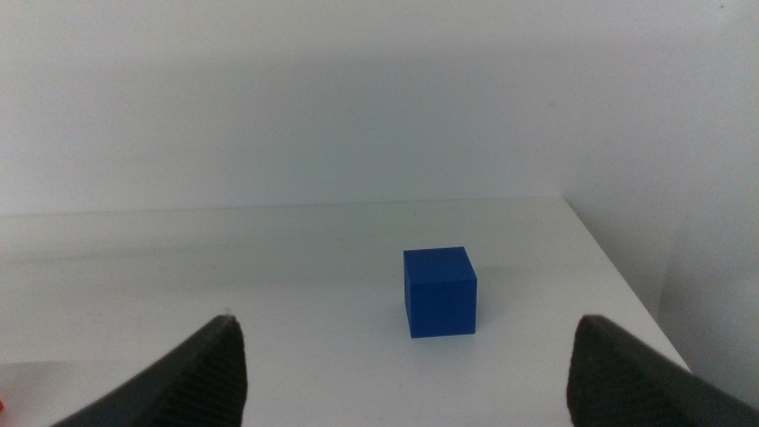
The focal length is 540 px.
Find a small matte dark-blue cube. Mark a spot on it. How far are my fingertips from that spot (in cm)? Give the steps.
Where the fingertips would meet: at (409, 355), depth ~ 11.9 cm
Small matte dark-blue cube: at (439, 292), depth ~ 39.5 cm
Forward = object depth - fingertip depth = 39.5 - 11.9 = 27.6 cm
Right of the fingertips ~ 3.7 cm
Down from the fingertips ~ 2.7 cm
Straight-line distance = sqrt(forward**2 + right**2 + down**2) = sqrt(27.6**2 + 3.7**2 + 2.7**2) = 28.0 cm
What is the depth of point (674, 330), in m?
0.69
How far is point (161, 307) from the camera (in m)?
0.47
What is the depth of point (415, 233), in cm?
58.6
